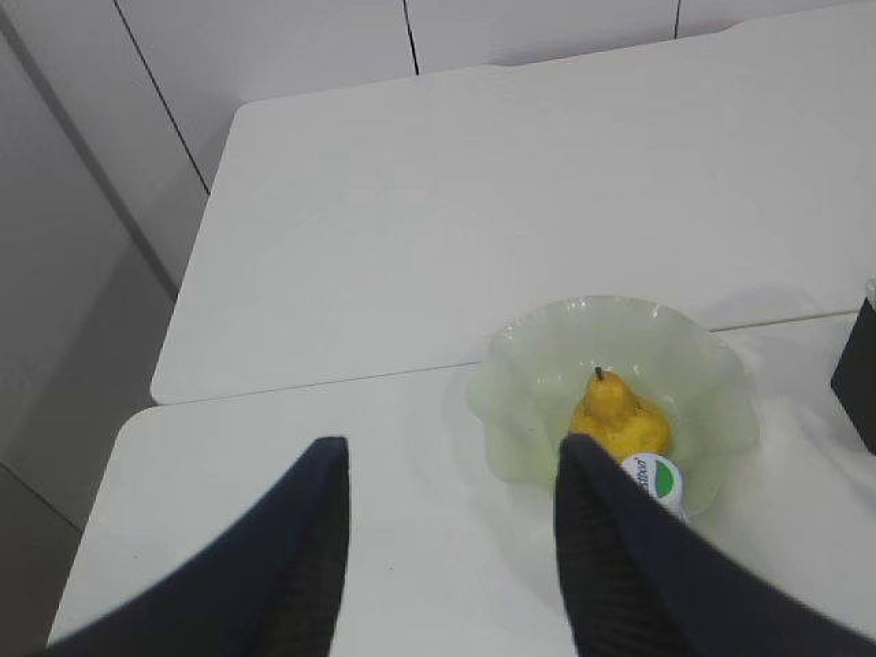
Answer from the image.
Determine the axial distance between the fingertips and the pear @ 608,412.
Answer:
0.333 m
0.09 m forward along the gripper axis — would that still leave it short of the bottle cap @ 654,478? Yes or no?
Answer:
yes
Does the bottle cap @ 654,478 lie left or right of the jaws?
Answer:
right
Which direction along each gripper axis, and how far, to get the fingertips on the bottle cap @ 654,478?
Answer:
0.104 m right, then 0.129 m down, then 0.184 m forward
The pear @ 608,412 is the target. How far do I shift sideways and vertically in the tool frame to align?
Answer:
0.120 m right, then 0.177 m down
